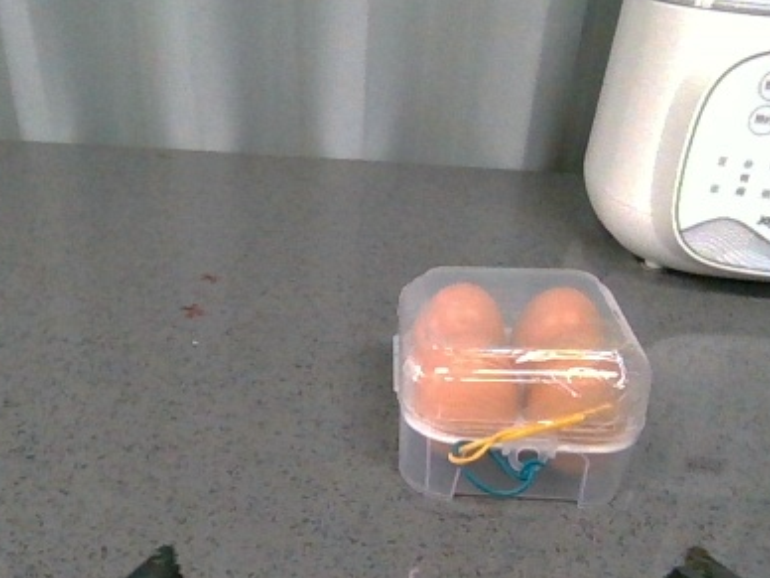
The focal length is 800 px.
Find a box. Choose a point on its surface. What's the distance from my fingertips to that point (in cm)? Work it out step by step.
Where the fingertips would meet: at (419, 576), depth ~ 10.2 cm
Box: at (520, 362), depth ~ 30.8 cm
Ahead = object depth - fingertip depth = 30.8 - 10.2 = 20.6 cm
Right of the fingertips ~ 5.8 cm
Down from the fingertips ~ -4.0 cm
Total distance = sqrt(ahead**2 + right**2 + down**2) = sqrt(20.6**2 + 5.8**2 + (-4.0)**2) = 21.8 cm
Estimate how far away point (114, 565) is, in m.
0.286
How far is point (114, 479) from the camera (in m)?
0.328
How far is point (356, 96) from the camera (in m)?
0.717
